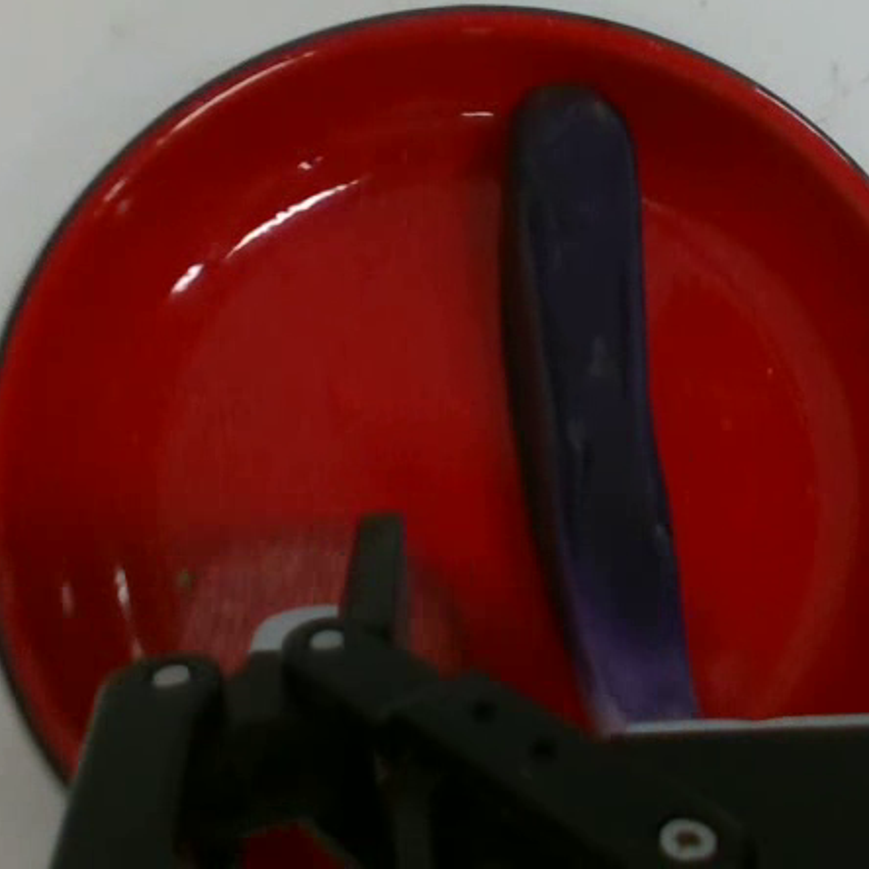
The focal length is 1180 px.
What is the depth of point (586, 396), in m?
0.280
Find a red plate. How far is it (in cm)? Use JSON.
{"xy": [294, 419], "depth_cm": 31.2}
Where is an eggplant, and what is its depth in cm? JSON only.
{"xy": [584, 378], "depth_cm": 28.1}
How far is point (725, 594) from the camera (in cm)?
29.8
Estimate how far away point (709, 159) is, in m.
0.323
